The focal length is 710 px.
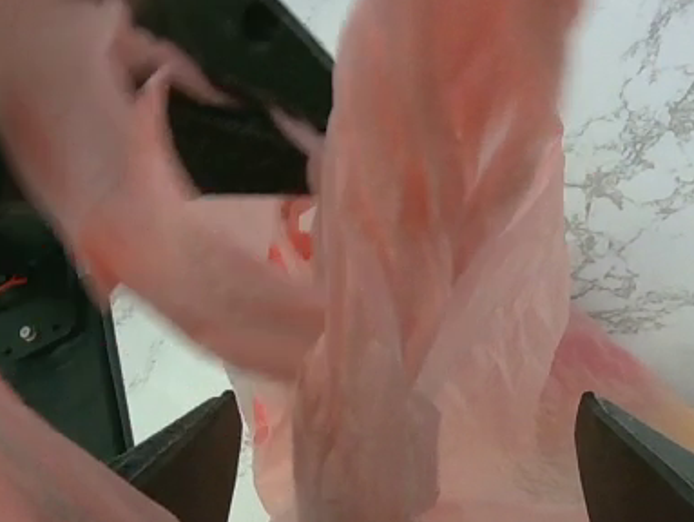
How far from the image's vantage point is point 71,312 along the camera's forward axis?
51.8 cm

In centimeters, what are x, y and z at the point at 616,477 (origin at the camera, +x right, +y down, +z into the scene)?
(4.7, 3.8, 11.7)

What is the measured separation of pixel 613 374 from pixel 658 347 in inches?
1.25

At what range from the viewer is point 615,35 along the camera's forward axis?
487mm

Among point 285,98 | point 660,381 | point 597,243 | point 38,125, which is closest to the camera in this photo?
point 38,125

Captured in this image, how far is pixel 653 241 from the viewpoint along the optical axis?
15.61 inches

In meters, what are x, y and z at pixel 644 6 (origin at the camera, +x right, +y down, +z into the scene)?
(0.208, -0.178, 0.491)

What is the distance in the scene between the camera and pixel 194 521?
4.71 inches

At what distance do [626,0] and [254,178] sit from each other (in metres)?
0.447

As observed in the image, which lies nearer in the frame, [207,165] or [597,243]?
[207,165]

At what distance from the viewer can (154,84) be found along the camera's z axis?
0.386 ft

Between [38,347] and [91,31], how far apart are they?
1.506ft

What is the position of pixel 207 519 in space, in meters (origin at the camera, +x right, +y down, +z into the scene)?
(-0.025, 0.046, 0.126)

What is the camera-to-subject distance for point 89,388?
484mm

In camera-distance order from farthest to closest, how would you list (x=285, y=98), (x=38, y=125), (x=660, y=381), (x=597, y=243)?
1. (x=597, y=243)
2. (x=660, y=381)
3. (x=285, y=98)
4. (x=38, y=125)

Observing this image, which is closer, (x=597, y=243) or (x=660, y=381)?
(x=660, y=381)

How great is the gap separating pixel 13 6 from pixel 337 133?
6.9cm

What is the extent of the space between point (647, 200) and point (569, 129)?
0.076 m

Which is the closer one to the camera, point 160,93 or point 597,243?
point 160,93

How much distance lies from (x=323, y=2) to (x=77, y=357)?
34.7 cm

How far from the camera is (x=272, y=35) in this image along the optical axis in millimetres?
130

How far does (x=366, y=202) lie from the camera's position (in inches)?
6.16

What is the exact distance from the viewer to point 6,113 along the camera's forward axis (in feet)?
0.329
